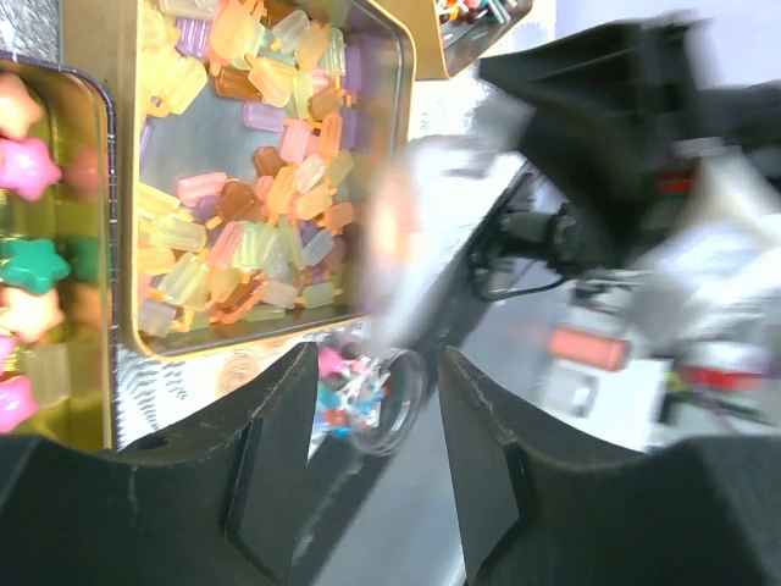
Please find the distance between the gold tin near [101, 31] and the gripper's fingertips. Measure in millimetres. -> 158
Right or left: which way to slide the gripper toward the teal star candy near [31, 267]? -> left
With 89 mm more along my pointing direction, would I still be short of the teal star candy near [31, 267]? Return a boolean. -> False
